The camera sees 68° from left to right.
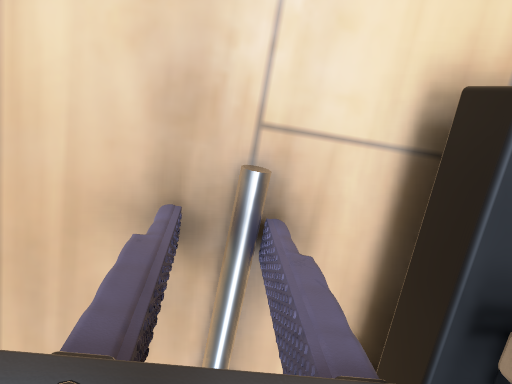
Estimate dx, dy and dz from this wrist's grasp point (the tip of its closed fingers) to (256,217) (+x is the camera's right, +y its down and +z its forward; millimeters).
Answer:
(19, -9, -9)

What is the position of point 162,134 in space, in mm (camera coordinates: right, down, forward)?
(-48, -30, 196)

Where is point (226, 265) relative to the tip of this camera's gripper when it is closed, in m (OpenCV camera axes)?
(0.003, 0.018, -0.002)

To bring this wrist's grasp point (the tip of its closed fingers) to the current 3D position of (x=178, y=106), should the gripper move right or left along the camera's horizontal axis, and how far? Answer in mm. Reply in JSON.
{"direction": "left", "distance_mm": 21}

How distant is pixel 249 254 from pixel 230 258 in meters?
0.010

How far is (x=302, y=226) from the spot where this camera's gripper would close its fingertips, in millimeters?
46

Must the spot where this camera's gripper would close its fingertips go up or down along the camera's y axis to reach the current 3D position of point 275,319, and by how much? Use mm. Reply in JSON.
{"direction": "down", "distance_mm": 28}

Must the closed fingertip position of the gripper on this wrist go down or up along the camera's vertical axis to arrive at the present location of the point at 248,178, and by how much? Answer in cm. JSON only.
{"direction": "up", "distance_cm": 2.9}

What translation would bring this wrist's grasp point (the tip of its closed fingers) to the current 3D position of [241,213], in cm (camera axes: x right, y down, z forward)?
(1.1, -1.1, -1.1)

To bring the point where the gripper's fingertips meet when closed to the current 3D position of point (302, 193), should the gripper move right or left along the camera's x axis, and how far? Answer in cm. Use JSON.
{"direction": "right", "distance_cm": 4.5}

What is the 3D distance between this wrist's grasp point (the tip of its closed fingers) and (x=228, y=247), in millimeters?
9

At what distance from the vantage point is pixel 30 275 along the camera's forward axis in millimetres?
211

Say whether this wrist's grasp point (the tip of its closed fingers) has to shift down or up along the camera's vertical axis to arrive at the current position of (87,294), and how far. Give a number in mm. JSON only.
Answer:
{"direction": "down", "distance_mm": 36}

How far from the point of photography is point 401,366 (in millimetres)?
187

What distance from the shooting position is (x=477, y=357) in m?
0.166

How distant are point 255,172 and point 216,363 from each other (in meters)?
0.114

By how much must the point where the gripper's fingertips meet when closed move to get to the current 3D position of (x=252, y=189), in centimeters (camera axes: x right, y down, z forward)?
(1.7, -2.3, -1.5)

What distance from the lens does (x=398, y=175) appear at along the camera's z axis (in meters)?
0.213

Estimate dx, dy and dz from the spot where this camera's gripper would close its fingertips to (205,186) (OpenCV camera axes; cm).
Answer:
(-0.8, -2.5, -0.1)
